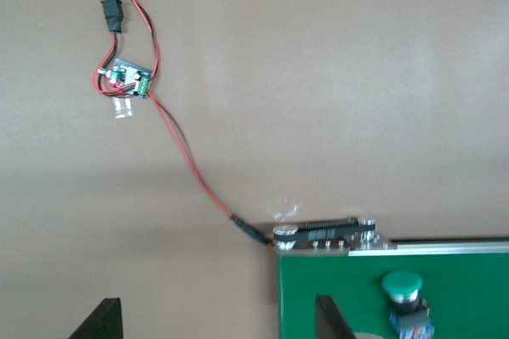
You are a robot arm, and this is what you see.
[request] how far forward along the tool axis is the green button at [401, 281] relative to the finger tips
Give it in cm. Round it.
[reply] around 19 centimeters
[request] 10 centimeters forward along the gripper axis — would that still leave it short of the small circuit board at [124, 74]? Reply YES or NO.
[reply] YES
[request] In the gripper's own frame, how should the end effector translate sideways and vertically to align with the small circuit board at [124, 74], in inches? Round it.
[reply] left: 5 inches, up: 7 inches
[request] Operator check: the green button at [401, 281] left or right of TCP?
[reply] right
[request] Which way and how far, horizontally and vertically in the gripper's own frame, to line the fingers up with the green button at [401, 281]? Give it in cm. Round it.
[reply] right: 19 centimeters, down: 7 centimeters
